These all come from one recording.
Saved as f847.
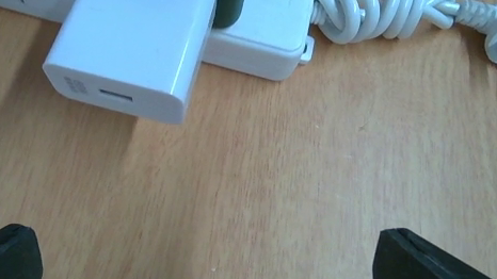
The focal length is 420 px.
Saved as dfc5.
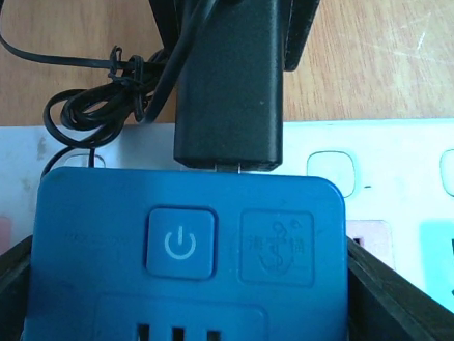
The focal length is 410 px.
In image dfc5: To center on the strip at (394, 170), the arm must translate right.
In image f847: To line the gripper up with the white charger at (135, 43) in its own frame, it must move 2.8 cm up.
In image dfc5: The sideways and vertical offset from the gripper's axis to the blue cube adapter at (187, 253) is 0.0 cm to the right and 1.9 cm up.
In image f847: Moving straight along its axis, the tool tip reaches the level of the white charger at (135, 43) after 6.6 cm.
